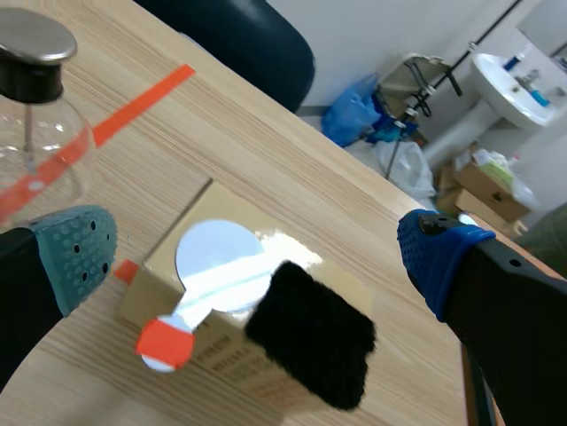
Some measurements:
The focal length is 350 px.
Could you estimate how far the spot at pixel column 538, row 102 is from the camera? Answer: Approx. 182.5 cm
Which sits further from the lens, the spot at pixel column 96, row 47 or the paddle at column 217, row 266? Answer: The spot at pixel column 96, row 47
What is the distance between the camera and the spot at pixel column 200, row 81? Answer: Approx. 50.9 cm
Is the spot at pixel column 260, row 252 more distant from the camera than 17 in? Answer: No
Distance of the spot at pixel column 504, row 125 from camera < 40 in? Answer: No
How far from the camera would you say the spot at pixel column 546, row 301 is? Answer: Approx. 6.4 cm
